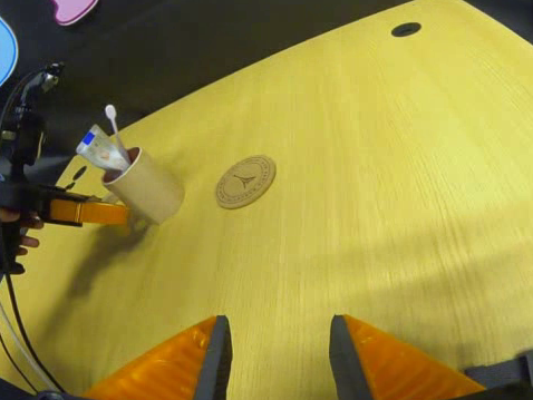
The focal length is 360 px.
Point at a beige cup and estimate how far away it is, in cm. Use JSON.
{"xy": [143, 185], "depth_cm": 44.4}
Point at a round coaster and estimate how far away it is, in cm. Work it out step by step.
Pixel: (242, 185)
Endpoints: (218, 202), (272, 162)
Span in pixels = sqrt((272 - 218)^2 + (202 - 162)^2) = 67 px
Physical span: about 8.7 cm
Depth = focal length * physical span / span in pixels = 360 * 8.7 / 67 = 46.7 cm
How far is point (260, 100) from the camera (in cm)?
59.1
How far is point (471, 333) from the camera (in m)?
0.181
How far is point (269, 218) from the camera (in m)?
0.371
